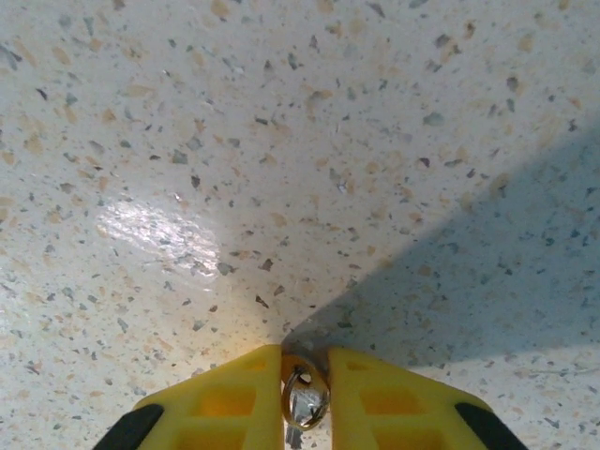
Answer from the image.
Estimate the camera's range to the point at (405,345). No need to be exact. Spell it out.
Four inches.

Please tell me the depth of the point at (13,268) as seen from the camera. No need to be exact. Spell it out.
Three inches.

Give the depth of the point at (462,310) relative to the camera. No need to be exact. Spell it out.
Three inches.

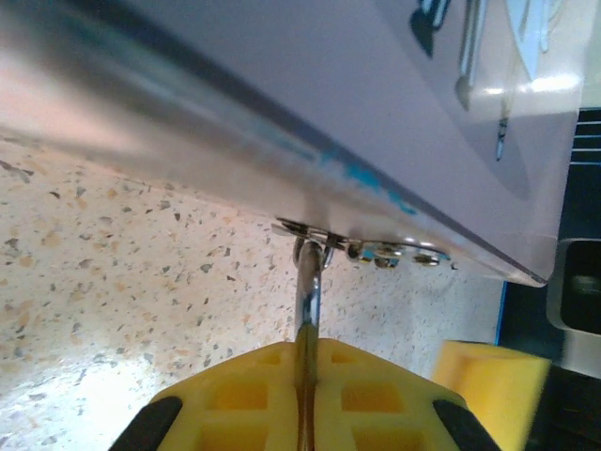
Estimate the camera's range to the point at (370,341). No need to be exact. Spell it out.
Nine inches.

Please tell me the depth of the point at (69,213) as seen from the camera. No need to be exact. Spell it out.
Four inches.

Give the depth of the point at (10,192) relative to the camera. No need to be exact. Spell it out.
Three inches.

